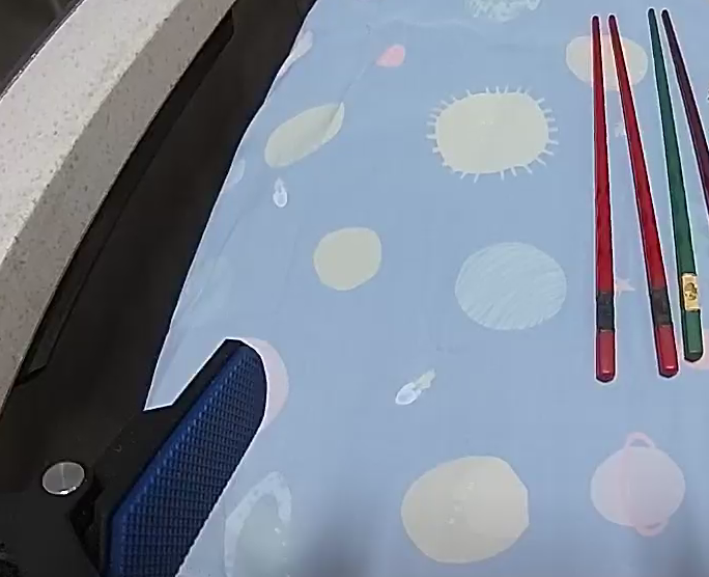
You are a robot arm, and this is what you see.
Q1. is point <187, 575> behind point <648, 489> depth-wise
Write 1 for yes and 0 for no.
A1. 1

Q2. the depth at point <429, 232> (cm)? Digits only.
A2. 30.5

Q3. I'd like the distance from the camera to point <60, 298>. (in cm) Digits only.
A3. 32.7

Q4. between point <56, 38> and point <540, 256> which is further from camera
A4. point <56, 38>

Q5. Please report the distance between the lens and point <561, 305>. (in cm) Digits only.
A5. 26.5

Q6. Measure the straight-line distance from point <60, 298> to point <187, 575>. (in cm) Digits only.
A6. 16.0

